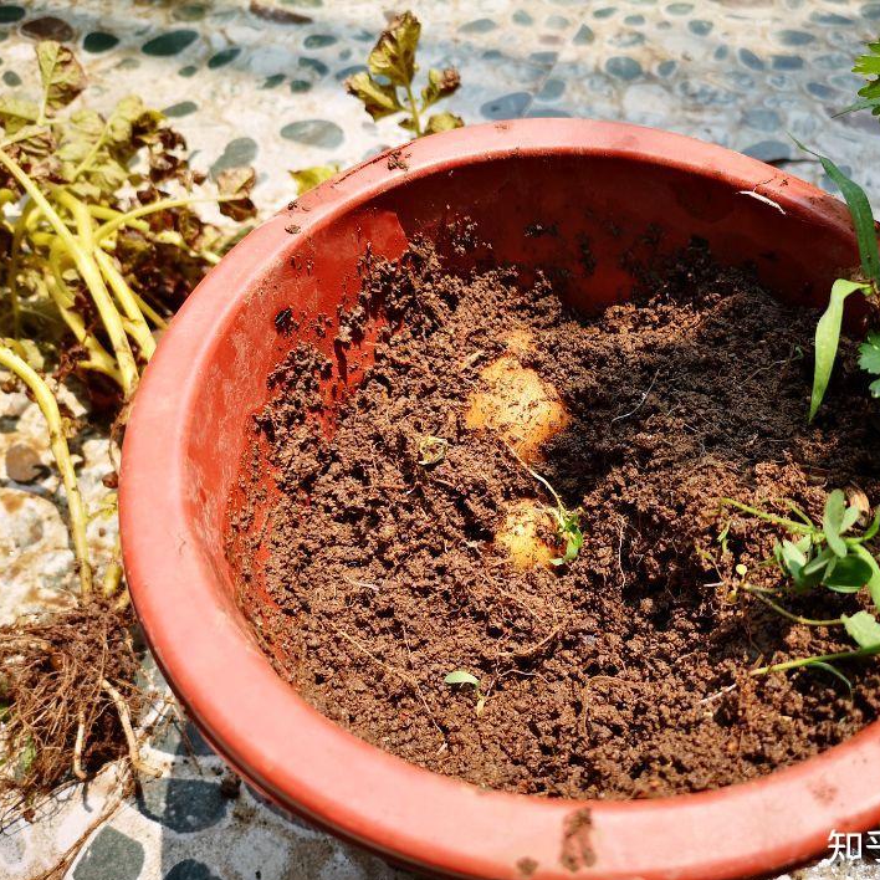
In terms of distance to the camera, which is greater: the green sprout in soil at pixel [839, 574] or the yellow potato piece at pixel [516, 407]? the yellow potato piece
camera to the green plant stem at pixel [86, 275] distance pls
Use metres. 0.439m
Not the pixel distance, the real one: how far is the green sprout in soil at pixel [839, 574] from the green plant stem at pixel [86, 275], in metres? 0.302m
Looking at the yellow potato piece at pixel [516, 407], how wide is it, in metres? 0.032m
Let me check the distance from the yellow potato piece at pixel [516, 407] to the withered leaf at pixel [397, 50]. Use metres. 0.146m
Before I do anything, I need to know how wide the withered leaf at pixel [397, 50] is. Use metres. 0.015m
